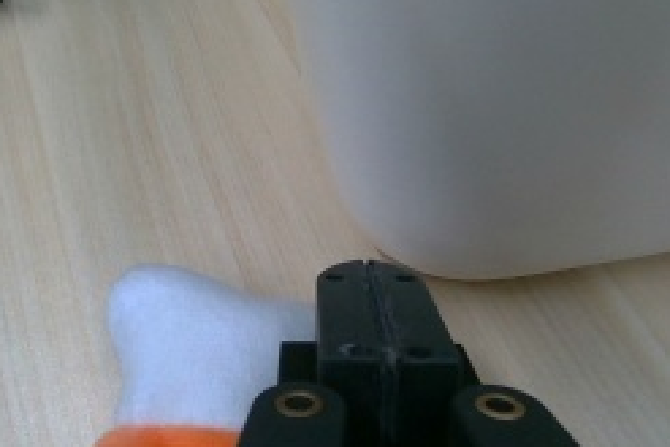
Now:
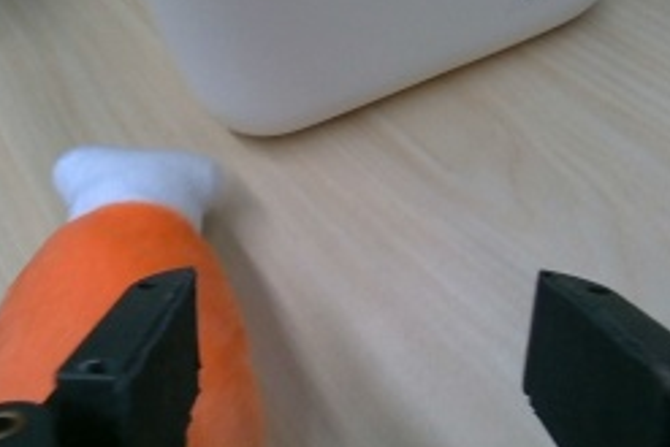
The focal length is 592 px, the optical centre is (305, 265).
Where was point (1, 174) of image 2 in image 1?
[32, 211]
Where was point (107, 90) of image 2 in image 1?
[201, 115]
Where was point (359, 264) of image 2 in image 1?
out of view
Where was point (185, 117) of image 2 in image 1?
[307, 192]
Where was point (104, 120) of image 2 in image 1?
[190, 163]
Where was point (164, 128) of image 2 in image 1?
[273, 202]
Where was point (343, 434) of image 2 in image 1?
out of view
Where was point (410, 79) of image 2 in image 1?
out of view
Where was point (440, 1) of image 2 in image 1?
out of view
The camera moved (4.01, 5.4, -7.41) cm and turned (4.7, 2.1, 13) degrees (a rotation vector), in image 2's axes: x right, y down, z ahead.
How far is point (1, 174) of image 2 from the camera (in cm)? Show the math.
Match in image 1: (32, 211)
Lens distortion: small
Corrected for the turn = (32, 211) rotated by (-4.7, -2.1, -13) degrees = (6, 325)
Shift in y = 325 − 174 = 151 px
Pixels from centre = 325 − 265 = 60 px
Depth = (focal length × move down − pixels from centre × move ahead) ÷ shift = (592 × 5.4 − 60 × (-7.41)) ÷ 151 = (3196.8 − (-444.6)) ÷ 151 = 3641.4 ÷ 151 = 24.1 cm
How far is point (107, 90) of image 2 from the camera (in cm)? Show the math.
Match in image 1: (201, 115)
Lens distortion: small
Corrected for the turn = (201, 115) rotated by (-4.7, -2.1, -13) degrees = (155, 194)
Shift in y = 194 − 90 = 104 px
Pixels from centre = 194 − 265 = -71 px
Depth = (focal length × move down − pixels from centre × move ahead) ÷ shift = (592 × 5.4 − (-71) × (-7.41)) ÷ 104 = (3196.8 − 526.11) ÷ 104 = 2670.69 ÷ 104 = 25.7 cm
